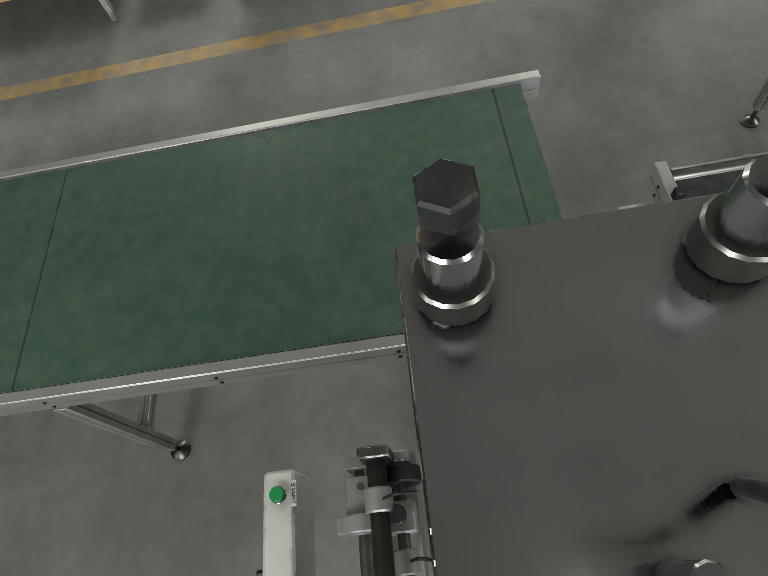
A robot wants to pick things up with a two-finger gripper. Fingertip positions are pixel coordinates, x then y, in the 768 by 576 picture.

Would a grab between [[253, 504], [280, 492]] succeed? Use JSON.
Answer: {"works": false, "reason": "finger_hits_object"}

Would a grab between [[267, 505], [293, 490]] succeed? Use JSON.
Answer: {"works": true}

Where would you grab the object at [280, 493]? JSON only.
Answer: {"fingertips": [[274, 508], [284, 481]]}

